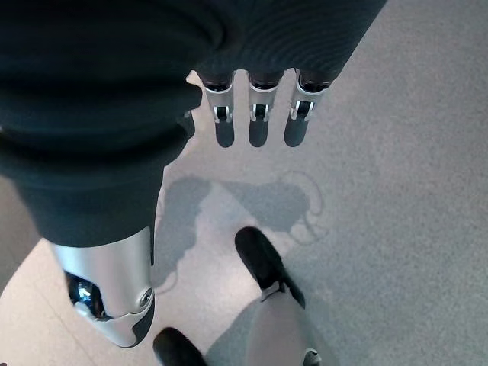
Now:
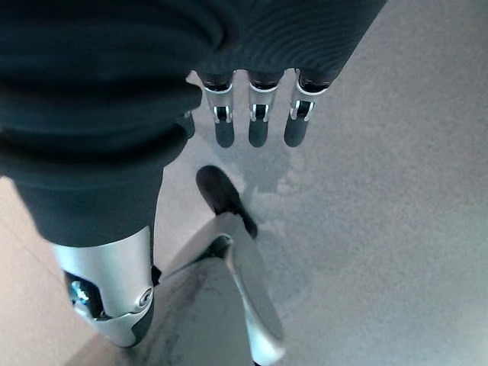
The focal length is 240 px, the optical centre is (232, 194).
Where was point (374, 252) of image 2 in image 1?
[445, 327]
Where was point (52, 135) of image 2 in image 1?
on the gripper
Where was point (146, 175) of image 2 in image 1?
on the gripper
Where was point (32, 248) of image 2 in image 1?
[61, 316]
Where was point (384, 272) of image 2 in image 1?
[459, 352]
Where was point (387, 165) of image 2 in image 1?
[446, 227]
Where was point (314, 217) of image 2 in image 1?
[369, 286]
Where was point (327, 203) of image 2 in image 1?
[383, 270]
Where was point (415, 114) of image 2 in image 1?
[468, 172]
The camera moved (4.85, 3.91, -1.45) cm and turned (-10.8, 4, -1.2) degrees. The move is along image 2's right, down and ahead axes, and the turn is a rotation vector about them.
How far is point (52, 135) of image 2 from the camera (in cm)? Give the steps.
Same point in image 1: it moves with the camera, so can't triangulate
Depth by eye ≈ 5.6 cm
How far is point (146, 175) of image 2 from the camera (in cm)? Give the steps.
Same point in image 1: it moves with the camera, so can't triangulate
Depth by eye ≈ 7.6 cm
